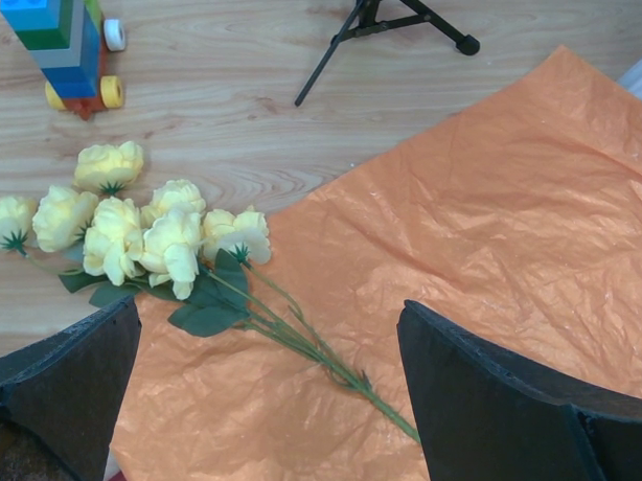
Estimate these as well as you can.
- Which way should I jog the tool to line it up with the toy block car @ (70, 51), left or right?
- Left
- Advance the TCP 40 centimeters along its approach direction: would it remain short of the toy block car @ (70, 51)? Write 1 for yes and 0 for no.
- 0
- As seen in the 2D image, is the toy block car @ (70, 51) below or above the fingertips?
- Above
